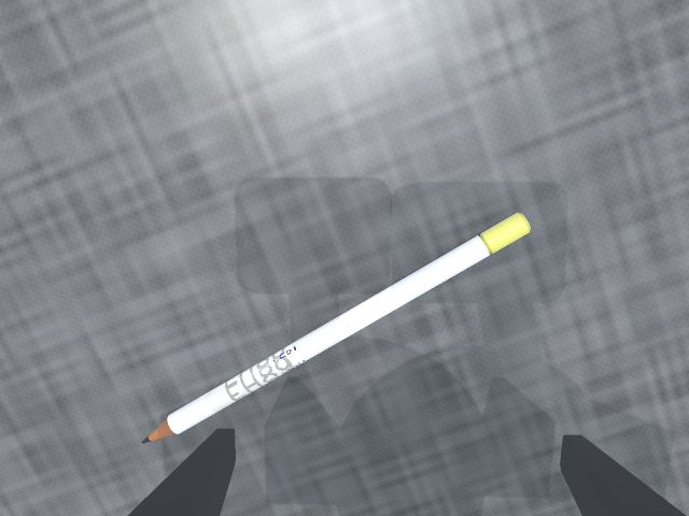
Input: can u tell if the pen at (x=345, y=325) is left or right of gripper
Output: left
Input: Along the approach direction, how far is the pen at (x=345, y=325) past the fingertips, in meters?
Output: roughly 0.056 m
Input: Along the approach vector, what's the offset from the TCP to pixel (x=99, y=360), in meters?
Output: roughly 0.062 m
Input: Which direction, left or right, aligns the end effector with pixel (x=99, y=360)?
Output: left
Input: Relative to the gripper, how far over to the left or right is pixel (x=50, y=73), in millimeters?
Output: left 104 mm
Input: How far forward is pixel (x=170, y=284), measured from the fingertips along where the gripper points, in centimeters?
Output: roughly 6.2 cm
